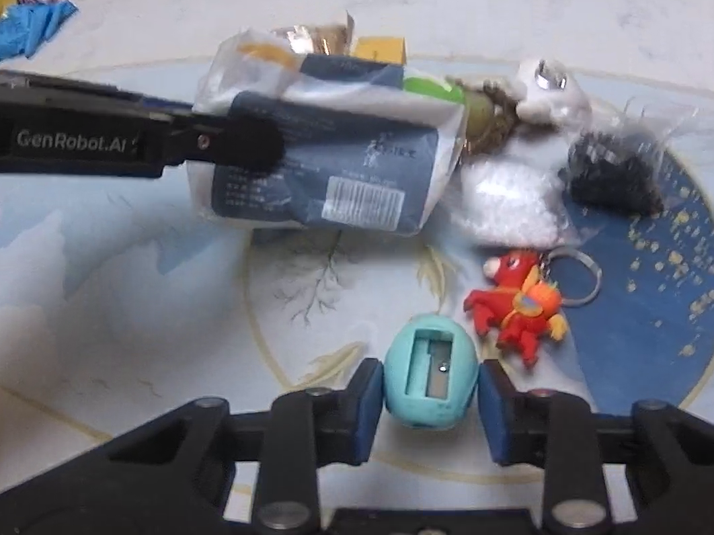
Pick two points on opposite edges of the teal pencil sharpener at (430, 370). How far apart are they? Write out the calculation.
Real size ~ 3.1 cm
Edge pixels: (427, 427), (433, 315)
Apparent size = sqrt((433 - 427)**2 + (427 - 315)**2) = 112 px
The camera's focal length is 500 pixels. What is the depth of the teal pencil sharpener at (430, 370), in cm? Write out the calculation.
Depth = focal length * real size / apparent size = 500 * 3.1 / 112 = 13.8 cm
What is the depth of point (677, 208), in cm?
25.0
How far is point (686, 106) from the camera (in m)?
0.304
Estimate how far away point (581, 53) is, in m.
0.341
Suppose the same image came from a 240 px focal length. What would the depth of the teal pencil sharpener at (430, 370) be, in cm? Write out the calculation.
Depth = focal length * real size / apparent size = 240 * 3.1 / 112 = 6.6 cm
